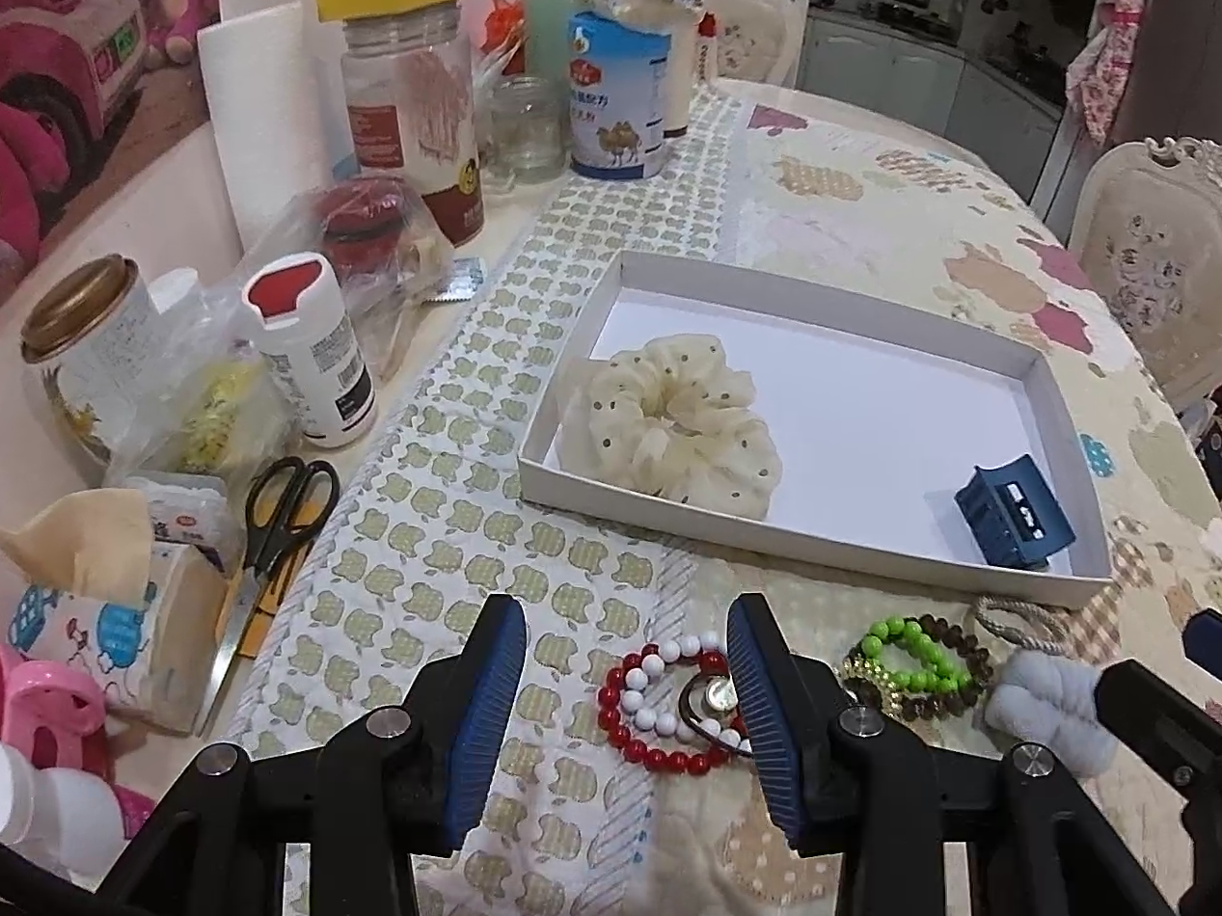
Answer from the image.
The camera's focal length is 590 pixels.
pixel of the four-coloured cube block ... Not in frame
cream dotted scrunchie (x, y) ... (672,426)
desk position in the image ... (899,197)
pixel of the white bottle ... (305,355)
